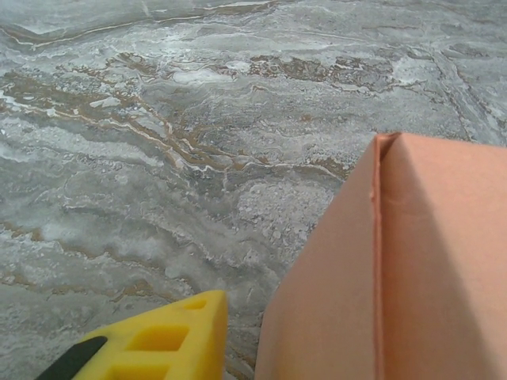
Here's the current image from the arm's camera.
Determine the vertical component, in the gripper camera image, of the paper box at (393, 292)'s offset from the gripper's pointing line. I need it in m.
The up/down move of the end effector in its own frame that lines it up with the paper box is 0.039 meters up.

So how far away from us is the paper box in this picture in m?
The range from the camera to the paper box is 0.044 meters.

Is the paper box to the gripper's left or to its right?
From the hand's current position, the paper box is to the right.

